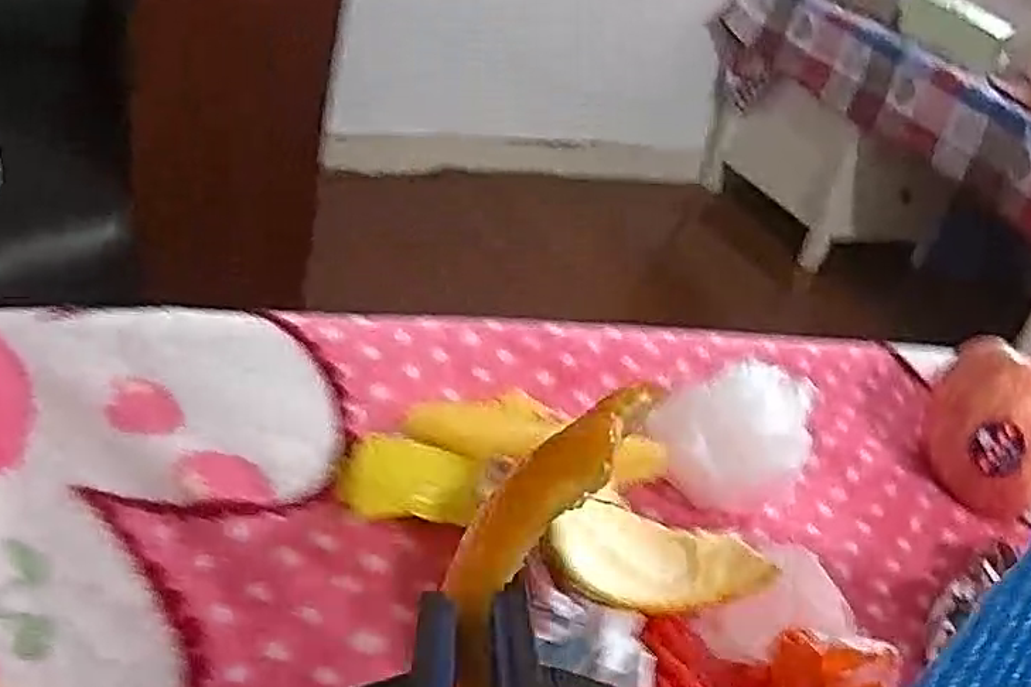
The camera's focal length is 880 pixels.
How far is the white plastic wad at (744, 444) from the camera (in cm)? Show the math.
Actual size: about 5.4 cm
Endpoints: (712, 373), (770, 502)
Size in the image = sqrt((770 - 712)^2 + (502 - 373)^2) = 141 px
Distance from the camera = focal length * actual size / size in the image = 880 * 5.4 / 141 = 33.7 cm
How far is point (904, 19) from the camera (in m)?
1.543
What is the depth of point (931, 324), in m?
1.728
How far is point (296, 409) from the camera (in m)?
0.326
